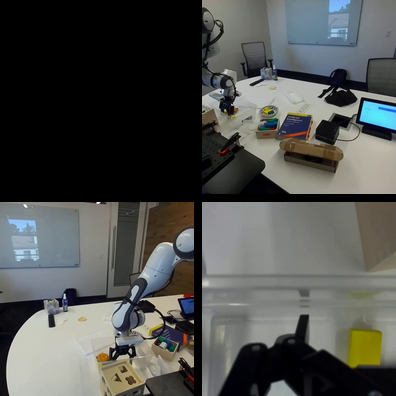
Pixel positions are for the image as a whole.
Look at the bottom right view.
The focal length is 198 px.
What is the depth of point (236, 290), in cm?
20.1
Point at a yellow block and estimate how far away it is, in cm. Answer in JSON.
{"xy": [366, 347], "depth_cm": 19.2}
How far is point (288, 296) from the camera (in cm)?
20.2
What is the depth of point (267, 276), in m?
0.202
